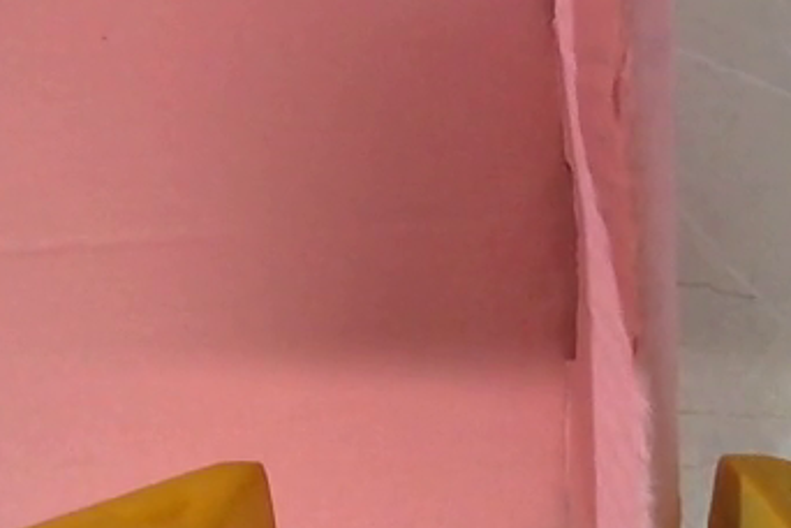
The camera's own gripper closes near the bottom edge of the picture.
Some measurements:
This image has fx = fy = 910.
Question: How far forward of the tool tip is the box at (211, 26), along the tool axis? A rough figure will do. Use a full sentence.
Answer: The fingertips would draw level with the box at (211, 26) after a forward move of 5 cm.

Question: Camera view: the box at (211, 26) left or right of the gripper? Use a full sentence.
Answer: To bring the tool in line with the box at (211, 26), nudge it left.

